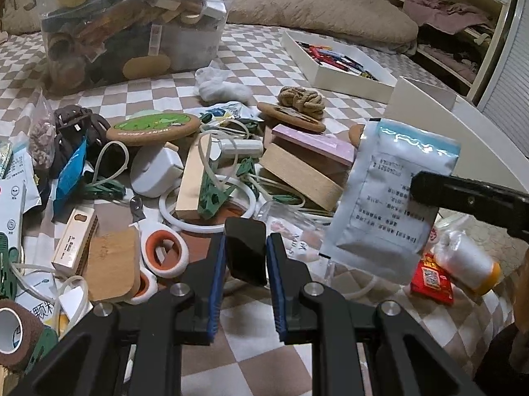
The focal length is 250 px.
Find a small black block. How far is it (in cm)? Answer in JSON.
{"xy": [247, 252], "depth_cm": 11.7}
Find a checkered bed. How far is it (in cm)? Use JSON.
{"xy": [255, 352], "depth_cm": 13.4}
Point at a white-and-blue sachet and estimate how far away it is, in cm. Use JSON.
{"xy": [391, 200], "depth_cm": 13.6}
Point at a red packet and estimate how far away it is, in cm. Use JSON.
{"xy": [431, 276], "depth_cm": 18.5}
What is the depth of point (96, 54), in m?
0.33
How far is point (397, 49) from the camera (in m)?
1.03
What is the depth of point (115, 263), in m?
0.14
